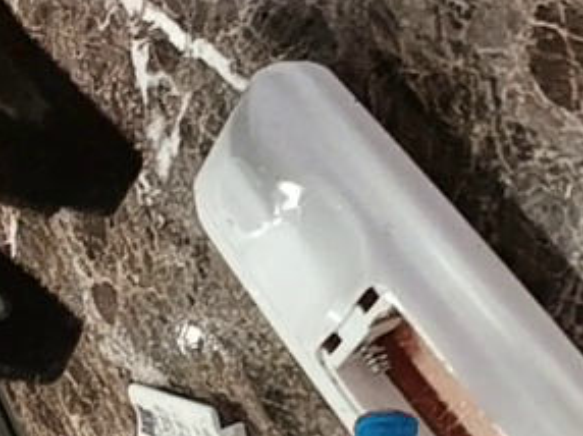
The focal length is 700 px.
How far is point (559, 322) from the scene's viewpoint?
122 millimetres

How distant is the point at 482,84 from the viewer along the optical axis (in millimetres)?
128

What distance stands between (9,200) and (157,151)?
0.116 metres

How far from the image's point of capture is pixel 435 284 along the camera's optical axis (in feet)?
0.392

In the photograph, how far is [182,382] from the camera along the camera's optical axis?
0.209m

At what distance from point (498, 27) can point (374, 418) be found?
0.075 meters

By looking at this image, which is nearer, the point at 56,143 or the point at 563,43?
the point at 56,143

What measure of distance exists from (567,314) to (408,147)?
0.047 m

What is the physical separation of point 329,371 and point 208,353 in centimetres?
6.9

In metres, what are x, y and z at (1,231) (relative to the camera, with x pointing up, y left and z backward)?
(-0.005, 0.131, -0.297)

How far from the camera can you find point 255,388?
186 mm

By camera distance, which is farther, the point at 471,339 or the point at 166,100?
the point at 166,100

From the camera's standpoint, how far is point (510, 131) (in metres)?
0.125

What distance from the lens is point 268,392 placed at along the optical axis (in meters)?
0.182

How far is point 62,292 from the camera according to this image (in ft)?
0.851

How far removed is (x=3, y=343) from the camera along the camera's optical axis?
4.42 inches

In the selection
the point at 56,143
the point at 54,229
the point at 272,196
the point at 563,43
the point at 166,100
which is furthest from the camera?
the point at 54,229

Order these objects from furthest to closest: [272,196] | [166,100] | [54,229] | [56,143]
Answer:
1. [54,229]
2. [166,100]
3. [272,196]
4. [56,143]

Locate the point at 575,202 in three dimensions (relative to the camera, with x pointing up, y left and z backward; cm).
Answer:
(0.3, -5.1, -11.8)

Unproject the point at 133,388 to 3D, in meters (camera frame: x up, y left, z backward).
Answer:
(-0.056, 0.054, -0.227)

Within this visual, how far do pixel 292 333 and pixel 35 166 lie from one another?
0.070 meters

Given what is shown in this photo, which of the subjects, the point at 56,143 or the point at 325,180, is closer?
the point at 56,143

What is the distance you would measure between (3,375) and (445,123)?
0.095 m
